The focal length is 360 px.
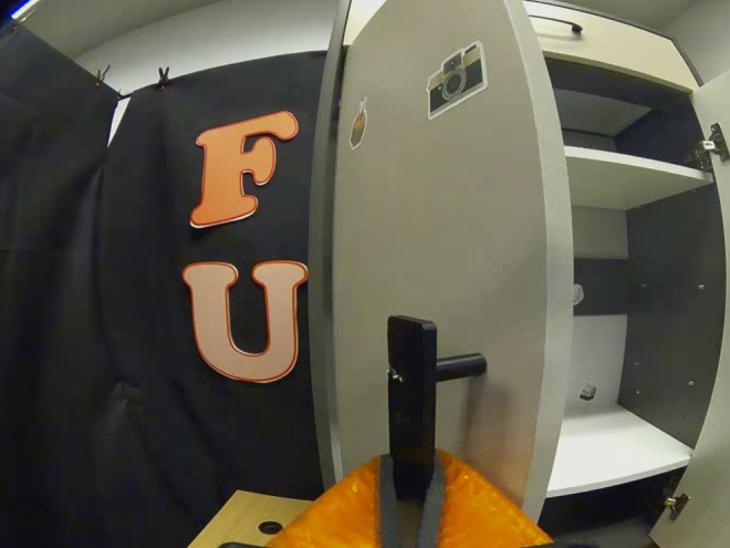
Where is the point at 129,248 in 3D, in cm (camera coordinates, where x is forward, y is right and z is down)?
(36.6, -29.1, -4.0)

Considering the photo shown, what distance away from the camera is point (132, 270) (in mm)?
365

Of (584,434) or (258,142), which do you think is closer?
(584,434)

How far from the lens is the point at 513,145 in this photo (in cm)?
9.0

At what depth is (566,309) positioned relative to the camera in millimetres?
79

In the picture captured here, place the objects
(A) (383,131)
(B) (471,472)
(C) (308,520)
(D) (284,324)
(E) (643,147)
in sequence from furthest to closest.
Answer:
(D) (284,324)
(E) (643,147)
(A) (383,131)
(B) (471,472)
(C) (308,520)

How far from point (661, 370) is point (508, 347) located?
0.738 ft

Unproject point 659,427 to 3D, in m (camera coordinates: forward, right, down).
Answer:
(0.181, 0.231, 0.136)

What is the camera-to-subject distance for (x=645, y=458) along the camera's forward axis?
14.7 cm

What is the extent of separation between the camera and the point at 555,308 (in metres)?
0.080

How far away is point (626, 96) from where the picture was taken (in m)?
0.172

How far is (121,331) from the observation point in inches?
14.08

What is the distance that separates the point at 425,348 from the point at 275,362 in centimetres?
30.6

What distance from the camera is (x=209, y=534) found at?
0.255 meters

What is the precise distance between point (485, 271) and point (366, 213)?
68mm

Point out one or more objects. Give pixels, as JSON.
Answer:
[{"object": "white shoe cabinet", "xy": [626, 179]}]

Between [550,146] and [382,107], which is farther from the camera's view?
[382,107]

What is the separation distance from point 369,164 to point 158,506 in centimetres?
54.1
